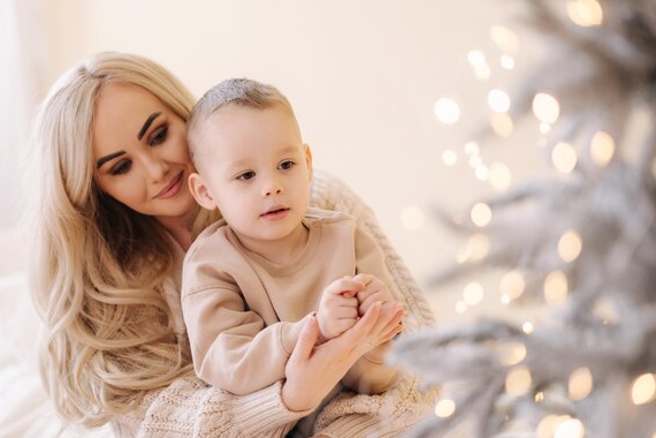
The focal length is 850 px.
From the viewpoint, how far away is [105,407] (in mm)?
1416

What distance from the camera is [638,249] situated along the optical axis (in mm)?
643

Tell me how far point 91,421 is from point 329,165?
119 centimetres

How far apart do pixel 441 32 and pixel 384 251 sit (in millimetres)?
833

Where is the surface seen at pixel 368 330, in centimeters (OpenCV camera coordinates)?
(5, 14, 111)

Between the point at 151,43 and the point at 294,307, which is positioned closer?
the point at 294,307

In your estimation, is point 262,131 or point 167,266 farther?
point 167,266

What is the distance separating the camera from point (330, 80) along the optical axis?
2.39 metres

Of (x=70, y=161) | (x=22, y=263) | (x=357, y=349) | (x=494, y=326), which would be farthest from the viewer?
(x=22, y=263)

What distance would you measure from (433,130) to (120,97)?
3.30 ft

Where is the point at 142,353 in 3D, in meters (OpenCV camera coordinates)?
(-0.32, 0.23, 1.48)

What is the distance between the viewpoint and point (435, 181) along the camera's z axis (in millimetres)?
2233

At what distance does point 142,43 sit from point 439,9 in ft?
3.72

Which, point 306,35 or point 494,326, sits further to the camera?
point 306,35

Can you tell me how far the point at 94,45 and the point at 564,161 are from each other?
8.14 ft

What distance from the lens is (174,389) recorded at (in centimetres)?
140

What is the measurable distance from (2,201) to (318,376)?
2.03m

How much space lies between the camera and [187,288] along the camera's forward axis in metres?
1.30

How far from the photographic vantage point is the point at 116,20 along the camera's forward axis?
2.87 meters

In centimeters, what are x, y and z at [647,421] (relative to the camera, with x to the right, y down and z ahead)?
(25, 16, 66)

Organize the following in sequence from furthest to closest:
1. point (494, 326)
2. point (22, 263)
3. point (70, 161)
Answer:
point (22, 263), point (70, 161), point (494, 326)

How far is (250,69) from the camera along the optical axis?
2543 millimetres

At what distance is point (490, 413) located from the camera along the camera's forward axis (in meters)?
0.75
